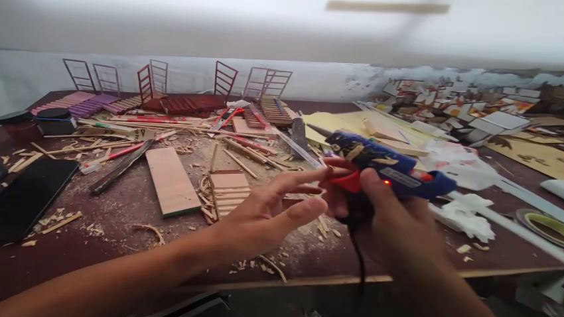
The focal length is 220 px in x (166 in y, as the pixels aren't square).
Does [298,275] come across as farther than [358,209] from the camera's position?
Yes

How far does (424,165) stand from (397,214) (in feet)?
1.342

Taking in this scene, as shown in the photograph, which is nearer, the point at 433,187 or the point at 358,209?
the point at 433,187

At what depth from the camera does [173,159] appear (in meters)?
0.345

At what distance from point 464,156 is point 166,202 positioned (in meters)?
0.593

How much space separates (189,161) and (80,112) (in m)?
0.320

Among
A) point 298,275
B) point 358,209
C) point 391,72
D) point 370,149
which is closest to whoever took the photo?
point 370,149

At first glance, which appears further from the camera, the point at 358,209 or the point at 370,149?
the point at 358,209

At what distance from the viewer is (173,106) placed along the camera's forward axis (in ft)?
1.477

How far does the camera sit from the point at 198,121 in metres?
0.473

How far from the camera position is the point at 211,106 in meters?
0.502

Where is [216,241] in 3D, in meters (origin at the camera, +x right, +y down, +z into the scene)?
(-0.060, 0.102, 0.200)

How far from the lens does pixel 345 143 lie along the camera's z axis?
8.82 inches

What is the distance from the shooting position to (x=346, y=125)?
644mm

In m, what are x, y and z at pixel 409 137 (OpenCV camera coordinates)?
(0.311, -0.082, 0.710)

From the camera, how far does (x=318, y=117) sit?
2.102ft

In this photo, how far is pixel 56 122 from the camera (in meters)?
0.292

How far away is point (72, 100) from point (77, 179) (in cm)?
33.0

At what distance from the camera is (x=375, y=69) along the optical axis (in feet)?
2.643

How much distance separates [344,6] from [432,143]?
18.43 inches

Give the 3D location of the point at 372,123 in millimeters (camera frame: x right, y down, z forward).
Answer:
(233, -133, 707)

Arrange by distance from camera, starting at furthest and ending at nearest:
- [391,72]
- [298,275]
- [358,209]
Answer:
1. [391,72]
2. [298,275]
3. [358,209]

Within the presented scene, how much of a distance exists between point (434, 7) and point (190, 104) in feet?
2.154
